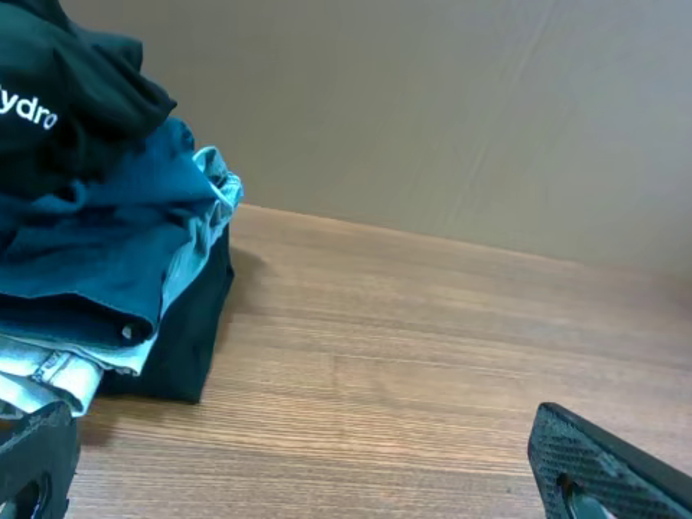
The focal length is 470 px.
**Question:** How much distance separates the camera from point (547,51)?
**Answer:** Roughly 0.553 m.

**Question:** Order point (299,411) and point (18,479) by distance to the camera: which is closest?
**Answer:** Point (18,479).

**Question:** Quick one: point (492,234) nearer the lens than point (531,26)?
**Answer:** No.

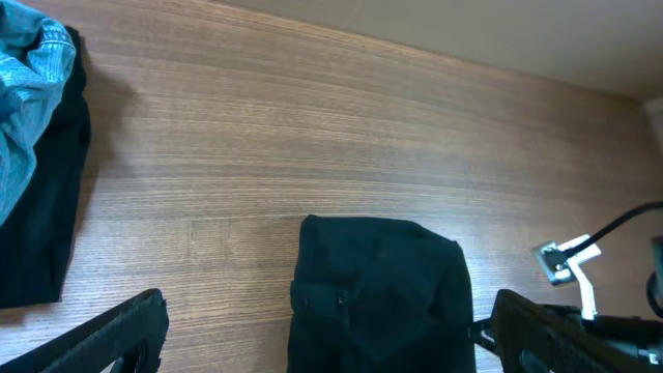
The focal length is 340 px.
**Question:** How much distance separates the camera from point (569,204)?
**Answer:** Roughly 0.566 m.

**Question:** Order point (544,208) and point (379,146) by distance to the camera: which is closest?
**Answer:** Point (379,146).

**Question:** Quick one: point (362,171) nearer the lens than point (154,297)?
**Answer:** No.

